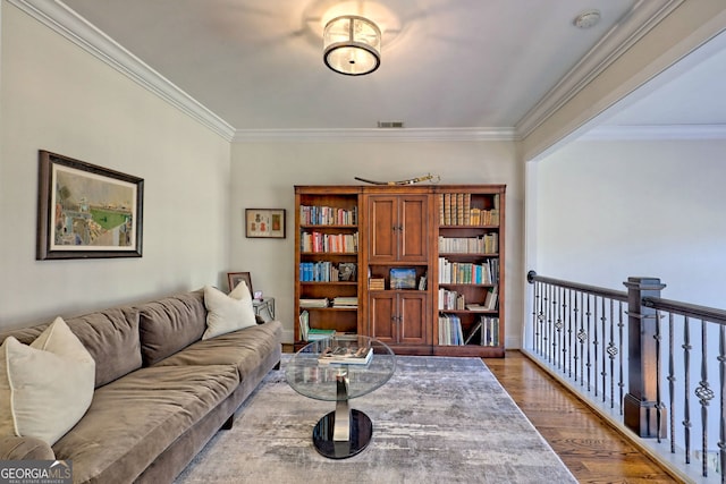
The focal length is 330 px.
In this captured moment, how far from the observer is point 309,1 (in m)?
1.90

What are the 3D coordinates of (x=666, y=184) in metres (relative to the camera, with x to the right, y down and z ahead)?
(3.45, -0.66, 3.73)

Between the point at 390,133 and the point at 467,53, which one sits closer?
the point at 467,53

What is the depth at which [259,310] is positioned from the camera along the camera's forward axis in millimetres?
3604

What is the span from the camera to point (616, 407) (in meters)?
2.41

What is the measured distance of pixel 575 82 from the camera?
2.65 meters

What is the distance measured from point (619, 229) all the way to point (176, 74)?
480 cm

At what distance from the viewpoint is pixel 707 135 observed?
3.65m

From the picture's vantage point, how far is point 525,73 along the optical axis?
2641mm

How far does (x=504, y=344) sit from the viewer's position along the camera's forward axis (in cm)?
360

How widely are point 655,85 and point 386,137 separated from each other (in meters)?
2.52

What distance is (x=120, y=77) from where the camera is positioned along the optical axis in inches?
98.0

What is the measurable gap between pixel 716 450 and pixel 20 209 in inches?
237

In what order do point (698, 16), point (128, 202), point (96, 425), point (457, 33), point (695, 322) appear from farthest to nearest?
point (695, 322) > point (128, 202) > point (457, 33) > point (698, 16) > point (96, 425)

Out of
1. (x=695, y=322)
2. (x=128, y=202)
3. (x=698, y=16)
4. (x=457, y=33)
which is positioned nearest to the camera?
(x=698, y=16)

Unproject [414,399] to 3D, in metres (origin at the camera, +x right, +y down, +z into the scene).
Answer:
(0.40, 1.23, 2.55)

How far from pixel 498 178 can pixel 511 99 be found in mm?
1070

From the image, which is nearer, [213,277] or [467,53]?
[467,53]

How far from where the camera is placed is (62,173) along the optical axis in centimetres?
204

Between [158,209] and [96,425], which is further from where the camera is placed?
[158,209]

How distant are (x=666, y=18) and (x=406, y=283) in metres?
2.84

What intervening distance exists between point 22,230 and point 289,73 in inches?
80.2

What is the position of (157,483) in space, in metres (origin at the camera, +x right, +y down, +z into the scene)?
(-0.92, 1.08, 1.46)
